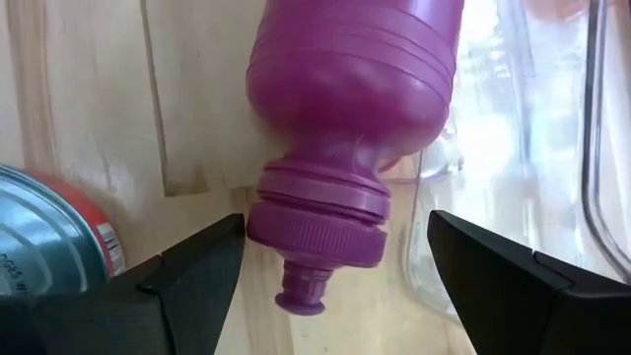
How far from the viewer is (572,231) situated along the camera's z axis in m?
0.218

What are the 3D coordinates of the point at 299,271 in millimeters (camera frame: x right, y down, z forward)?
(-4, 28, 95)

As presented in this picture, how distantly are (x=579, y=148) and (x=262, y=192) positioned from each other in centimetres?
24.5

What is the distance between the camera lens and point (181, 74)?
5.39 inches

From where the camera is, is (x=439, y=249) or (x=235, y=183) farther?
(x=235, y=183)

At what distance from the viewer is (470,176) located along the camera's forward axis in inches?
7.44

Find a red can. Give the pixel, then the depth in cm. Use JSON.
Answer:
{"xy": [49, 237], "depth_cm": 9.2}

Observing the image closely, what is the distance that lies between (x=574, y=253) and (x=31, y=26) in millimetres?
319

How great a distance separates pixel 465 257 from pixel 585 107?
22.7cm

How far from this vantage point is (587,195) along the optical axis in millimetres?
226

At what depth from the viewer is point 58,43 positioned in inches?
4.78

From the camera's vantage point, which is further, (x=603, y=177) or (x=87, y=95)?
(x=603, y=177)

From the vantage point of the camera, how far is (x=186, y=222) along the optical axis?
13.4 cm

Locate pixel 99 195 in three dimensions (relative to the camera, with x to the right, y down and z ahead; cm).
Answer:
(-8.3, 0.7, 12.4)

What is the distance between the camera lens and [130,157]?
0.420 ft

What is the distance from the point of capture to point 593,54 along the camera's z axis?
239 mm

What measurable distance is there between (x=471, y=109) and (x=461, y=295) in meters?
0.139
